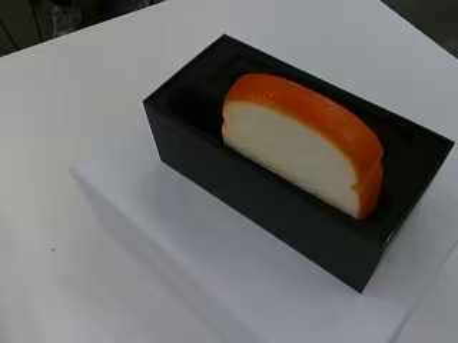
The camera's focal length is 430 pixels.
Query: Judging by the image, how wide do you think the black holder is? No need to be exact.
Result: 116 mm
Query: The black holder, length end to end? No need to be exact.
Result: 191 mm
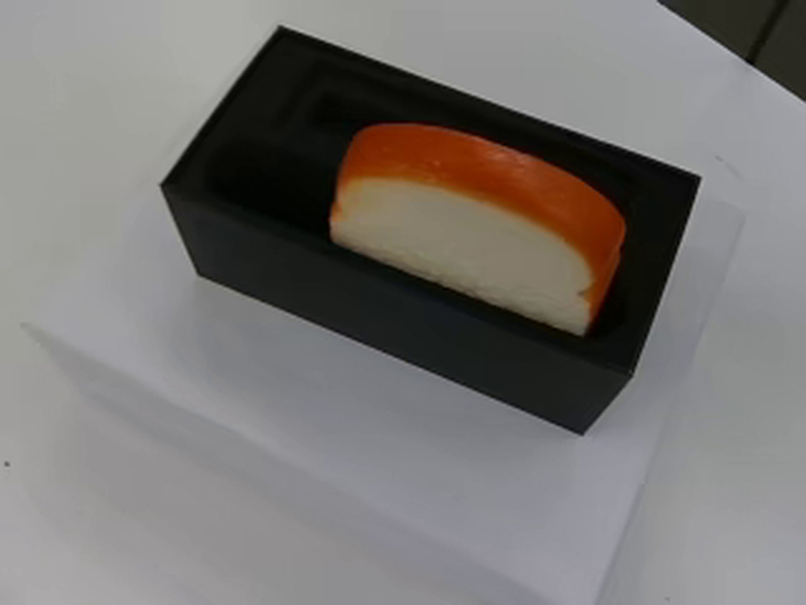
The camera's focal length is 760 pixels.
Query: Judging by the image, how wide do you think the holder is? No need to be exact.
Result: 114 mm
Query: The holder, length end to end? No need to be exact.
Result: 189 mm
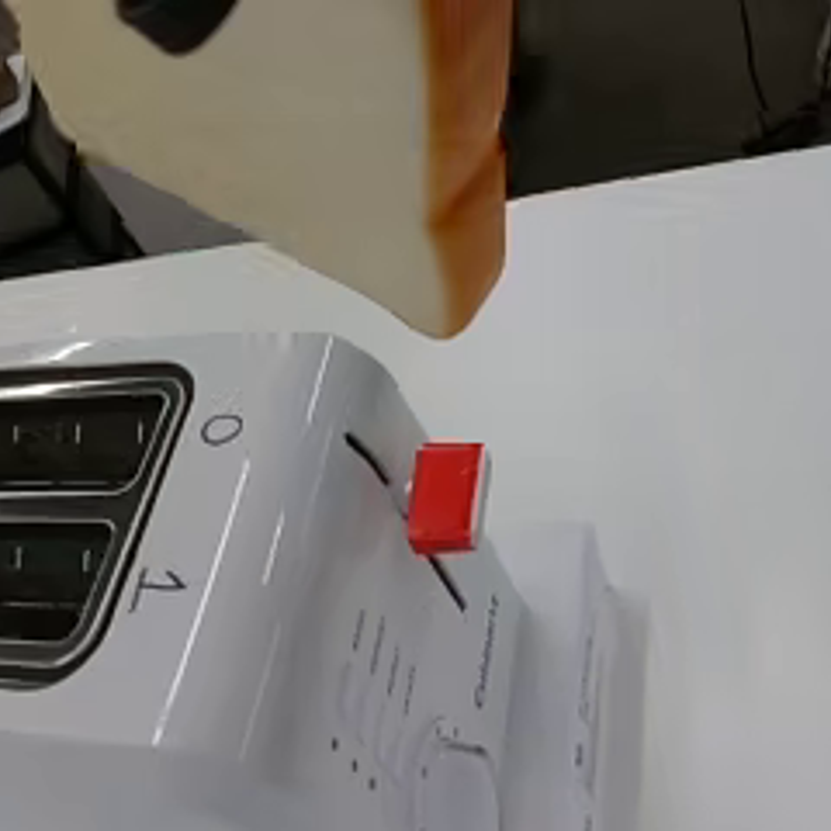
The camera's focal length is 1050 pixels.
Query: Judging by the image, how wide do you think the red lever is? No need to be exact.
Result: 21 mm
